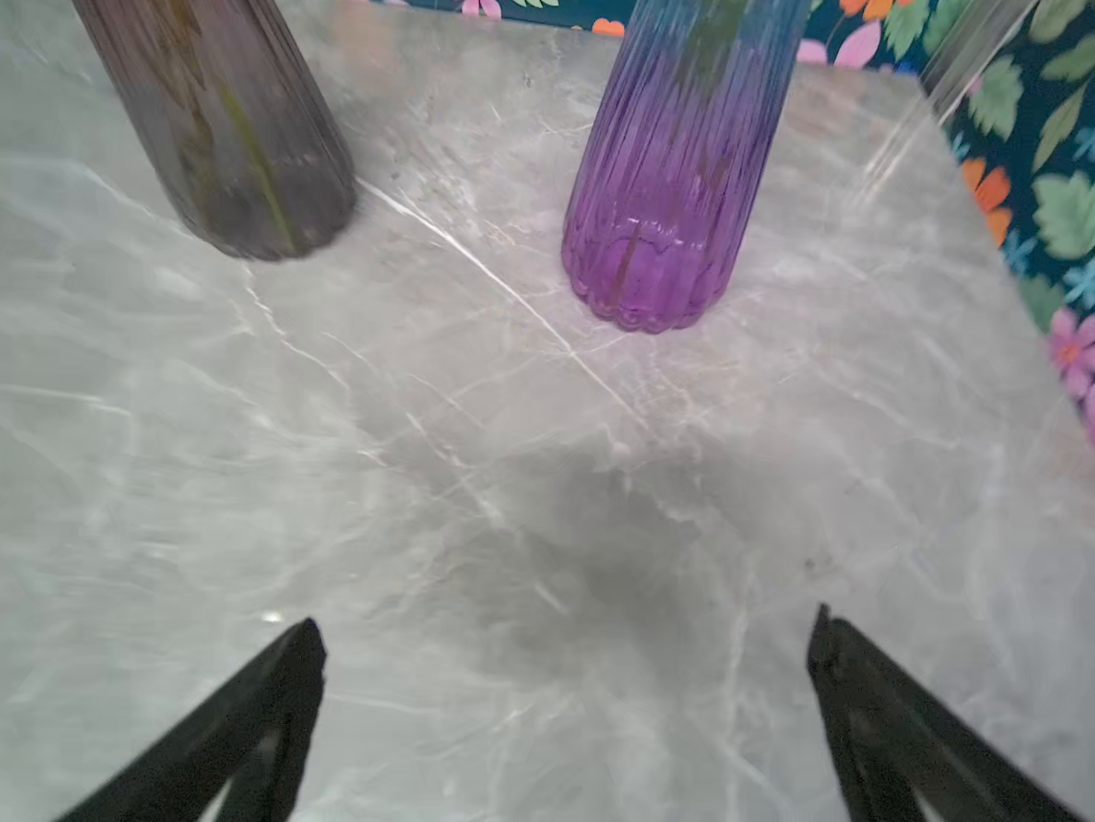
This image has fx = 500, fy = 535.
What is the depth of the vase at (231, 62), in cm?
23.6
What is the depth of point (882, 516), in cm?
26.9
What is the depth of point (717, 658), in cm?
23.1
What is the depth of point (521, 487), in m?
0.263
